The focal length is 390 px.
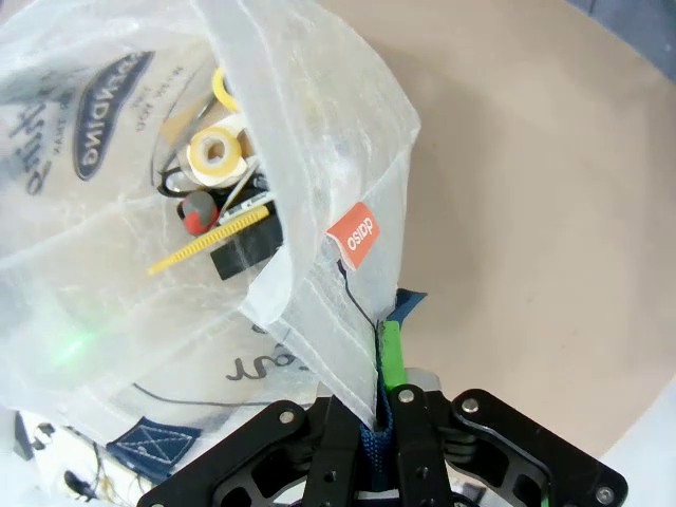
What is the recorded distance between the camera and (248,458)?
0.08 m

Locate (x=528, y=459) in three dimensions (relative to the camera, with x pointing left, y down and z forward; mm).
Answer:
(-44, 44, 71)

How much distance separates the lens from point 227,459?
0.08 meters

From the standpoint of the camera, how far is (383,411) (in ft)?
0.32

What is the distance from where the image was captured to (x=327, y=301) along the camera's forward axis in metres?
0.10

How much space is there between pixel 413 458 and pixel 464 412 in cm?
2.2

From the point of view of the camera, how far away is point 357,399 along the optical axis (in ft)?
0.31

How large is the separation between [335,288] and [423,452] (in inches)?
2.05

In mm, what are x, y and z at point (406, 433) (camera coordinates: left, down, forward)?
(-17, 39, 82)

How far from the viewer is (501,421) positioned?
83 mm

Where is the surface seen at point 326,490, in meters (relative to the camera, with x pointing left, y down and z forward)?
(0.001, 0.046, 0.070)

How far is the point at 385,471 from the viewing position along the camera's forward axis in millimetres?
87

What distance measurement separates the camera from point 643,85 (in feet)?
0.83

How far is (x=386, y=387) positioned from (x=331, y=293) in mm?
31

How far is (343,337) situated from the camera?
103 mm
